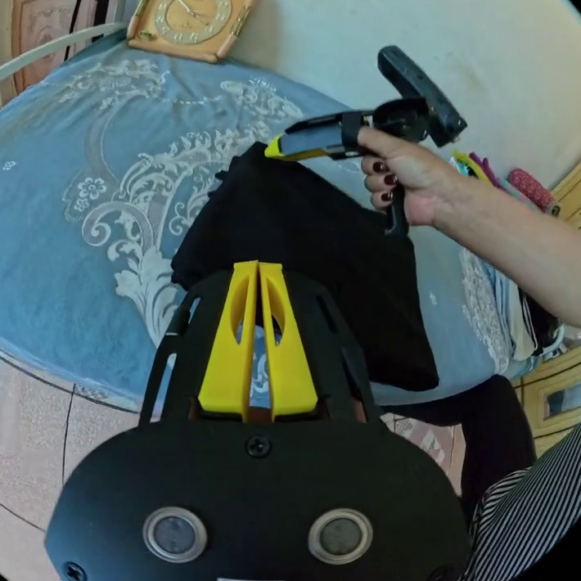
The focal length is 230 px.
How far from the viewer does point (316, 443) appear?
5.2cm

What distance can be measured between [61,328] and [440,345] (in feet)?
2.389

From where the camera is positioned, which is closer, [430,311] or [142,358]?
[142,358]

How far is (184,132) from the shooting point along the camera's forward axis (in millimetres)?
408

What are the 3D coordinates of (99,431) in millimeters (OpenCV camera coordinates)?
(-743, 599, 618)

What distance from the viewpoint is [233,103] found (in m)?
0.544

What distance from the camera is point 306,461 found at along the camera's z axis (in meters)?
0.048

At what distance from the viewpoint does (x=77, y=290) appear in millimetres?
213

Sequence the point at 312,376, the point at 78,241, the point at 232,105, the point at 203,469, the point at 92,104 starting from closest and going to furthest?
the point at 203,469
the point at 312,376
the point at 78,241
the point at 92,104
the point at 232,105

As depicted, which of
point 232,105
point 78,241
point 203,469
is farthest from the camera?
point 232,105

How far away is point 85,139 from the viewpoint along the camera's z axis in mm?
283

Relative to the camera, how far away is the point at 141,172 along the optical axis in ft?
1.059

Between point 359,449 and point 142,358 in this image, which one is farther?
point 142,358

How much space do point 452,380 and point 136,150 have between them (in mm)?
905

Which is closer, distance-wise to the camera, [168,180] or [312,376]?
[312,376]

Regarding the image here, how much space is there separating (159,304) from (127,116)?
1.602ft

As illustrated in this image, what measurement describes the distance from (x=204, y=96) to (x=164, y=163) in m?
0.372

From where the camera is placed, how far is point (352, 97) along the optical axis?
948 millimetres

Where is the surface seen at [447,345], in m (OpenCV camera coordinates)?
(0.407, 0.146, 0.515)

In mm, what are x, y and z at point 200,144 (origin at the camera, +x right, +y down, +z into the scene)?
(-192, -320, 413)

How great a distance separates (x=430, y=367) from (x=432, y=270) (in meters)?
0.379

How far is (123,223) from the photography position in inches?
10.84

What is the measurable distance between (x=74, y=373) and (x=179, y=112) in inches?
24.17
